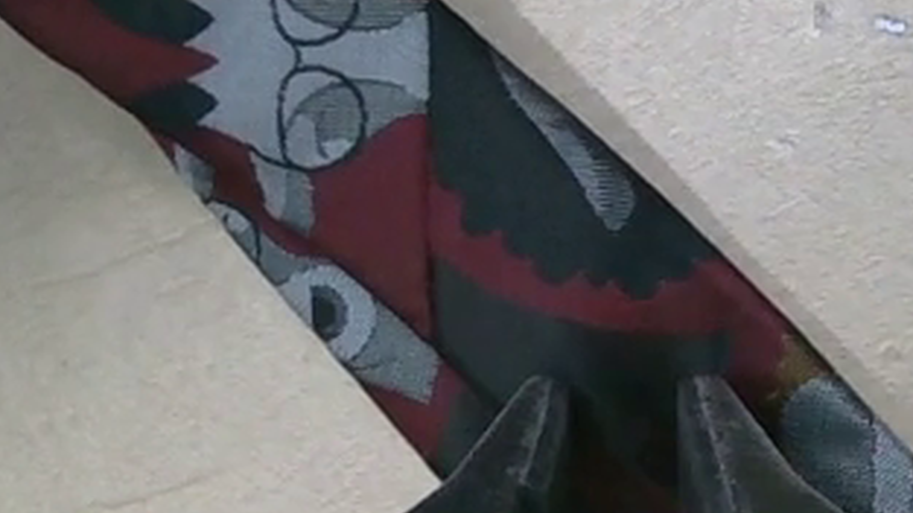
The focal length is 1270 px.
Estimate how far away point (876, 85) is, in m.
0.150
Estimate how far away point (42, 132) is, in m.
0.178
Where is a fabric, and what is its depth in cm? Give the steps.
Pixel: (453, 231)
Edges: (305, 318), (530, 82)
Apparent span = √((530 − 305)² + (318 − 82)²) = 326 px
Actual span ≈ 4.2 cm
Distance = focal length × actual span / apparent span = 1270 × 4.2 / 326 = 16.4 cm
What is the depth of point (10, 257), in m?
0.180
